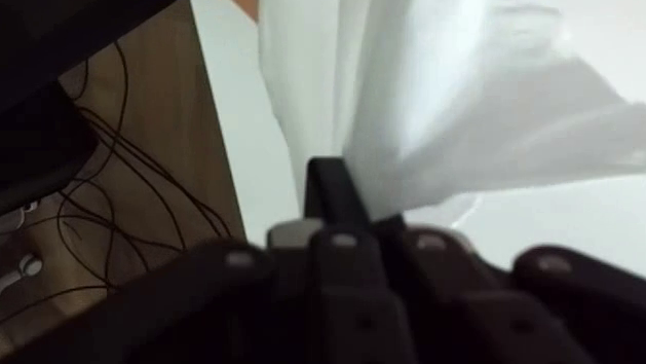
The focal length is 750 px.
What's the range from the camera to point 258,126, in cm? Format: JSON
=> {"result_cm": 52.3}
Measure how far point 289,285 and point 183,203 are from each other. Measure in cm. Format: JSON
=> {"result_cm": 165.3}
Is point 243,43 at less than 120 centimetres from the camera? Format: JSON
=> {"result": true}
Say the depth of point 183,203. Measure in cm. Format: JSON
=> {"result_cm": 174.7}
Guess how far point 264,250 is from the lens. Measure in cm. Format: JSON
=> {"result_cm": 12.8}
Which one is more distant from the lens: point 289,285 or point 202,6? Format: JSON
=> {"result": "point 202,6"}
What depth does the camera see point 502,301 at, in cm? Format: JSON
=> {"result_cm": 10.9}
